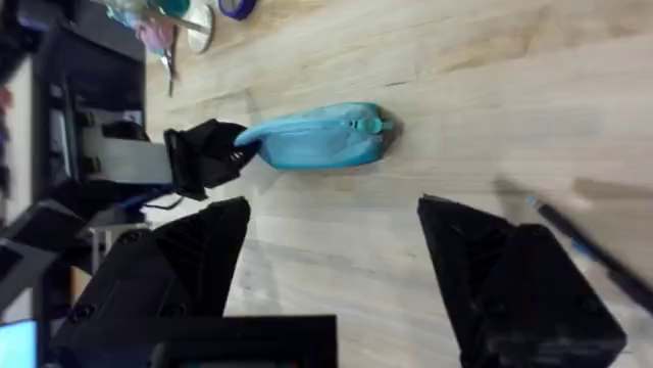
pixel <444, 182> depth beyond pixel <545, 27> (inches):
3
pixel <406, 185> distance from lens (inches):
18
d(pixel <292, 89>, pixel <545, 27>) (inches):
14
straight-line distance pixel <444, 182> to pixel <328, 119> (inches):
6
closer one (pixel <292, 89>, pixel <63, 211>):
pixel <63, 211>
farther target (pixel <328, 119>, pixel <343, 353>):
pixel <343, 353>
